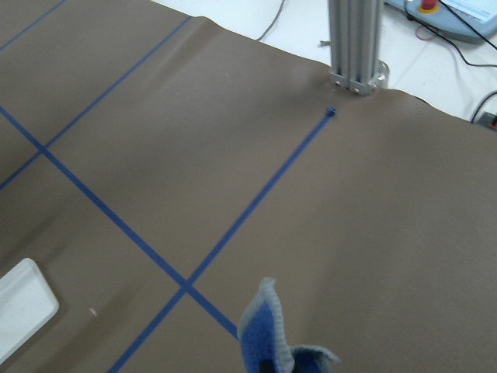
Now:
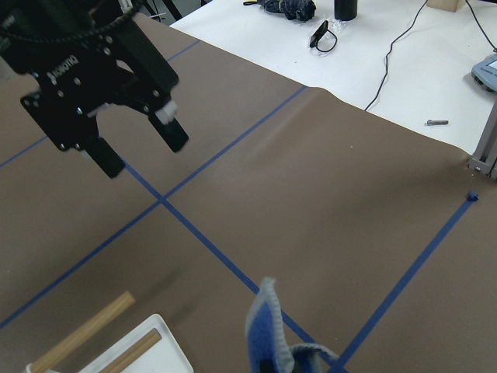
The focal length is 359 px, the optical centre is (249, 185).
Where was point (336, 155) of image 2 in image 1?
[212, 84]
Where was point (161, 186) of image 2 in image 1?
[43, 136]
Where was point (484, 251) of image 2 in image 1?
[333, 163]
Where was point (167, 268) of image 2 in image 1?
[42, 215]
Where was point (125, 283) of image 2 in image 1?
[3, 233]
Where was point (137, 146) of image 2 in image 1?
[22, 98]
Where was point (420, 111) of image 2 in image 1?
[316, 32]
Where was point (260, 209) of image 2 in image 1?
[134, 147]
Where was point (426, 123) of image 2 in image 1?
[319, 45]
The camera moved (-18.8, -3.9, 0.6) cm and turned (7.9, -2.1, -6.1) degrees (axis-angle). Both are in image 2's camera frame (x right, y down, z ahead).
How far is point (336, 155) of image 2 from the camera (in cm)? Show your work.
In image 1: (212, 84)
Lens distortion: small
Without the rotation = (212, 84) rotated by (-7.9, 2.1, 6.1) degrees = (234, 133)
Disparity in x = 234 - 336 = -102 px
Pixels from centre = 234 - 249 = -15 px
Depth = (focal length · move right - pixels from centre · move ahead) / disparity = (359 · (-18.8) - (-15) · 0.6) / (-102) = (-6749.2 - (-9)) / (-102) = -6740.2 / (-102) = 66.1 cm
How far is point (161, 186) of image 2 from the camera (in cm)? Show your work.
In image 1: (43, 136)
Lens distortion: small
Without the rotation = (43, 136) rotated by (-7.9, 2.1, 6.1) degrees = (66, 166)
Disparity in x = 66 - 161 = -95 px
Pixels from centre = 66 - 249 = -183 px
Depth = (focal length · move right - pixels from centre · move ahead) / disparity = (359 · (-18.8) - (-183) · 0.6) / (-95) = (-6749.2 - (-109.8)) / (-95) = -6639.4 / (-95) = 69.9 cm
